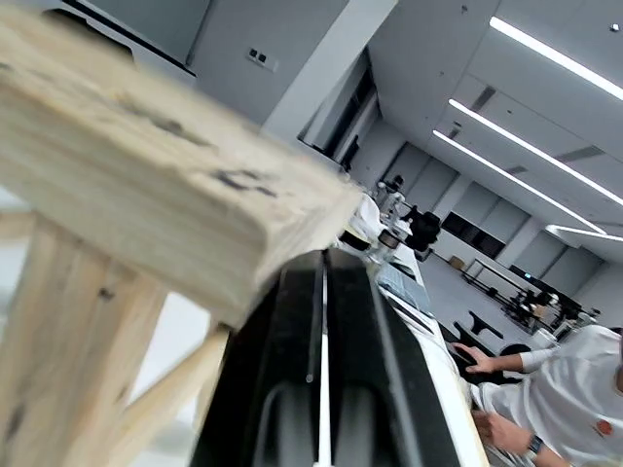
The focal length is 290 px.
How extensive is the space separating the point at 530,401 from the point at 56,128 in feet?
4.47

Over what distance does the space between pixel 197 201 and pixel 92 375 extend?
75 millimetres

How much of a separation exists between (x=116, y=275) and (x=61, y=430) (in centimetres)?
6.7

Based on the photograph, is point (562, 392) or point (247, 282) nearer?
point (247, 282)

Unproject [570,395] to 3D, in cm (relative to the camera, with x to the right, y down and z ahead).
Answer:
(79.7, 46.7, 92.3)

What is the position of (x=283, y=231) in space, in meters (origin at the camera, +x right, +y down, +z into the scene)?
(-0.008, -0.004, 0.073)

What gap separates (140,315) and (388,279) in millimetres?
1170

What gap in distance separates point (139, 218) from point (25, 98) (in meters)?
0.04

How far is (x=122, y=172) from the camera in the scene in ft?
0.23

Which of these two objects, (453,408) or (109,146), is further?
(453,408)

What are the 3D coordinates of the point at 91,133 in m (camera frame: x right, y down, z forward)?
(-0.054, -0.027, 0.071)

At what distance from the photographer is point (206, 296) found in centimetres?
7.5

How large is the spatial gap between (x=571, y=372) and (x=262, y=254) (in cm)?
129.5

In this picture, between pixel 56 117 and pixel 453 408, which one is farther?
pixel 453 408

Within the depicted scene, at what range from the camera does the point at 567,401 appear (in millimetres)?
921

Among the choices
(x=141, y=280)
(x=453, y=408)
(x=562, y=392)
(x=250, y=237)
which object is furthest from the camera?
(x=562, y=392)

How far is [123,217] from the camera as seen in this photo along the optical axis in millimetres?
74

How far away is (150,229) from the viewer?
0.241 ft

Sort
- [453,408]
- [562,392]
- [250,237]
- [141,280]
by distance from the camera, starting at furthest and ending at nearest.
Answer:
[562,392]
[453,408]
[141,280]
[250,237]

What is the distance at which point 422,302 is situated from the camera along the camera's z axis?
3.977ft

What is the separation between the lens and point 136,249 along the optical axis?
0.08 metres

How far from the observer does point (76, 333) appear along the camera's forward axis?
0.303 ft

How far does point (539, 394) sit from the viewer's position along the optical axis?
100.3 centimetres
